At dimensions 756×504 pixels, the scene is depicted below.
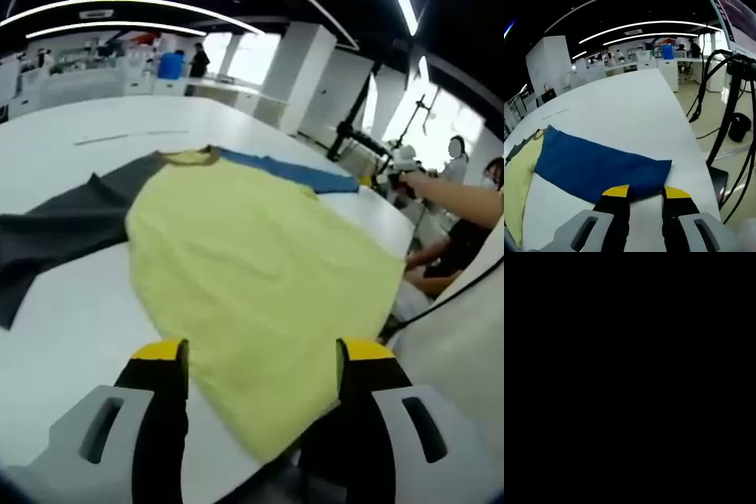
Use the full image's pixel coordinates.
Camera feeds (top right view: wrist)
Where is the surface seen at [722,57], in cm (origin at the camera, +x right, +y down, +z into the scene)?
(347.2, -286.5, 259.2)

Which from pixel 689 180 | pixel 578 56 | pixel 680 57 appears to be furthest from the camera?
pixel 578 56

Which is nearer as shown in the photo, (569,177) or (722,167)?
(569,177)

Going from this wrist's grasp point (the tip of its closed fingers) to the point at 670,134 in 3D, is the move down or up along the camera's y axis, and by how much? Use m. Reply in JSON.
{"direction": "up", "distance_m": 0.050}

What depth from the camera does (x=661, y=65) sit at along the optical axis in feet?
6.248

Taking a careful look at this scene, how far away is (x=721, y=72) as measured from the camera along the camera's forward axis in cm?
167.9

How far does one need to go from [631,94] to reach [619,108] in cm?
10.4

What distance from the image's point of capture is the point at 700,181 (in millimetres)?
104

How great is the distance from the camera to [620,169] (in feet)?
0.493

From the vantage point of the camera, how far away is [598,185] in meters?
0.138

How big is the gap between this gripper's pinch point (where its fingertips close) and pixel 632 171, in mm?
33

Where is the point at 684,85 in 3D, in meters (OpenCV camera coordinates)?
(1.476, -1.162, 2.668)

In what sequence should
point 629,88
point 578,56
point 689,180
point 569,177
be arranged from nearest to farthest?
point 689,180, point 569,177, point 629,88, point 578,56

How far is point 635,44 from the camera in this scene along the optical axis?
4.895 m

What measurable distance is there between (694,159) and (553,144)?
338 millimetres

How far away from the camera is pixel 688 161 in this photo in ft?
0.438

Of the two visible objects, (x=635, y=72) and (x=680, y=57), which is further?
(x=680, y=57)

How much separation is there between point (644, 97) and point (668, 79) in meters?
2.061

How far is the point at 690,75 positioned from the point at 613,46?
14.600ft

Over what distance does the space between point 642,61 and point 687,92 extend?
1218mm

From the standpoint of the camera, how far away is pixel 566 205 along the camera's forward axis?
0.376 ft

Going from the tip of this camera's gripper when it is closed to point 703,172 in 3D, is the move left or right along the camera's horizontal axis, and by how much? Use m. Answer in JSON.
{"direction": "right", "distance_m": 0.068}

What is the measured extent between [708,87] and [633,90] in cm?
258.2

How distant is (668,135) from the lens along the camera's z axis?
18.5 cm

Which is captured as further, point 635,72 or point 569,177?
point 635,72

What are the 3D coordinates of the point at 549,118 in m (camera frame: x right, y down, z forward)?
(-0.446, -0.051, 0.495)

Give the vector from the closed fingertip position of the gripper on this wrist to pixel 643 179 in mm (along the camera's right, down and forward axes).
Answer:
(-11, 1, 5)
